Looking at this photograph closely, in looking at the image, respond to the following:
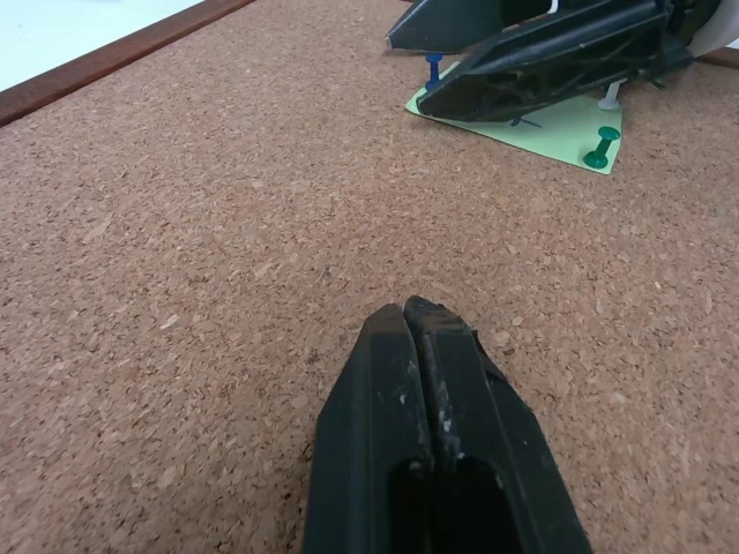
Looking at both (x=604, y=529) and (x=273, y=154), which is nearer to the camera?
(x=604, y=529)

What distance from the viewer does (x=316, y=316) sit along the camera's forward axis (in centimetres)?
10.8

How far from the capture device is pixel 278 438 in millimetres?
89

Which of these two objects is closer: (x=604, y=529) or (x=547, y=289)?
(x=604, y=529)

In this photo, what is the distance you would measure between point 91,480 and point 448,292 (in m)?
0.085

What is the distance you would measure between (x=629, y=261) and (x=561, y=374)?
4.6 cm

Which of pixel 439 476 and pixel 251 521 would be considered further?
pixel 251 521

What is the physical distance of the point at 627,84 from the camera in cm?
19.3

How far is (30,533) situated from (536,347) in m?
0.104

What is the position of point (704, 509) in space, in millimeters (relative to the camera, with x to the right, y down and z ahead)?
(61, 43, 83)

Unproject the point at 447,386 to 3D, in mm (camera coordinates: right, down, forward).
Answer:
(11, 16, 66)

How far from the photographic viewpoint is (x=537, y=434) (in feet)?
0.208

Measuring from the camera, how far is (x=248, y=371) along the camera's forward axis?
9.8cm

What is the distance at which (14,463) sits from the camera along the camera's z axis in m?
0.084

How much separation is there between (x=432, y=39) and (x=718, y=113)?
0.395 feet

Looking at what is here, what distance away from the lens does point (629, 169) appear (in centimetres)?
15.3

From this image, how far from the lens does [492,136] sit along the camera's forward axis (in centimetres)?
16.1

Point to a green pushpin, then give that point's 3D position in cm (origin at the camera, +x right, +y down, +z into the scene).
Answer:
(599, 149), at (7.5, -4.2, 14.8)
